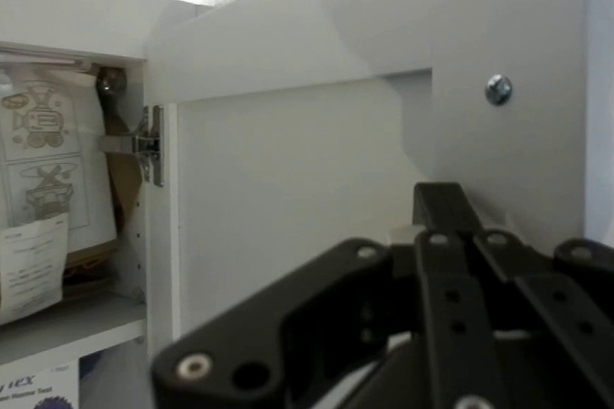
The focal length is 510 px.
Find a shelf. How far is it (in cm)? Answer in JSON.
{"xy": [102, 335], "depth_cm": 42.4}
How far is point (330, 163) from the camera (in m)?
0.253
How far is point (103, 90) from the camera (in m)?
0.472
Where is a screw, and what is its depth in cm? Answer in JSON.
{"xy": [499, 89], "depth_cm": 16.8}
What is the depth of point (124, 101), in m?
0.464
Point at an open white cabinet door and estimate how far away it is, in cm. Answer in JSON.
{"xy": [283, 168], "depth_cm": 28.4}
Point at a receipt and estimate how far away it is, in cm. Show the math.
Position in the image: (33, 268)
Edge pixels: (29, 315), (34, 222)
Span in pixels = √((34 - 29)² + (315 - 222)²) = 93 px
Real span ≈ 7.9 cm
Depth = focal length · real span / span in pixels = 510 · 7.9 / 93 = 43.3 cm
